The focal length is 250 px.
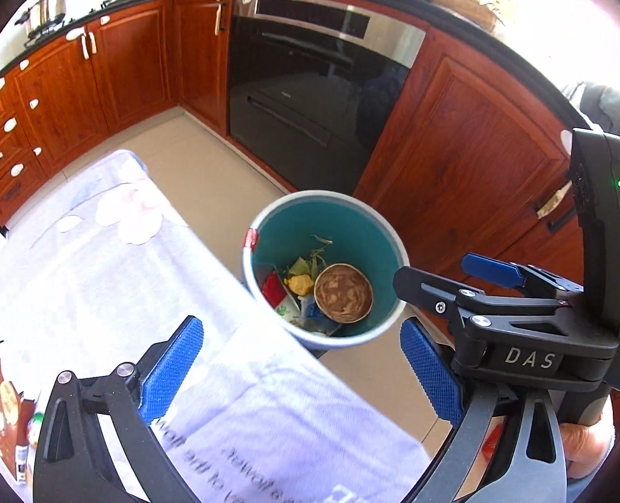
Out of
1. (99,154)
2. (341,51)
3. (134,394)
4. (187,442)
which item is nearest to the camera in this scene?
(134,394)

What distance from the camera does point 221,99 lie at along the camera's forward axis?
0.774 meters

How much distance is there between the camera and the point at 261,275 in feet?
1.497

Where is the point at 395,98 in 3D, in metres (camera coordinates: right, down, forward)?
(0.172, -0.304, 0.399)

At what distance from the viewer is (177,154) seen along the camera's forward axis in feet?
3.095

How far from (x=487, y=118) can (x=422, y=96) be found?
0.129 meters

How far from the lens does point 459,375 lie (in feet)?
0.217

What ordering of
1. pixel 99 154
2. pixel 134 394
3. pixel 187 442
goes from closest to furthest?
pixel 134 394 → pixel 187 442 → pixel 99 154

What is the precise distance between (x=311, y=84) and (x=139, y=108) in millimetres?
985

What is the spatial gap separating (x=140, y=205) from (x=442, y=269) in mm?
647

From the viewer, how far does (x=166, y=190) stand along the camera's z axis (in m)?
0.841

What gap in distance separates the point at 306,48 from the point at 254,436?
0.699m

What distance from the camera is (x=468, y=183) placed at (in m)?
0.401

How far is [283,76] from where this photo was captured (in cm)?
54.4

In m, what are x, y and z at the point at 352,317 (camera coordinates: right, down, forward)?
(0.073, 0.111, 0.404)

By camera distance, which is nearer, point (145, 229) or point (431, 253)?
point (145, 229)

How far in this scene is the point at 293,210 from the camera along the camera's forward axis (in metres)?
0.381

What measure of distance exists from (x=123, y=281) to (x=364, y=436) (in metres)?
0.278

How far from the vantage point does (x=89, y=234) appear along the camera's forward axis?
0.683ft

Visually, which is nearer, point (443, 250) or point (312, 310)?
point (312, 310)

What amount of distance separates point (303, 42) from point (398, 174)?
0.397 meters

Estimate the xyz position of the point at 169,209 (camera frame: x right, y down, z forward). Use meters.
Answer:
(-0.163, -0.049, 0.250)

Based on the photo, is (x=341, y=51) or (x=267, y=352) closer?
(x=267, y=352)
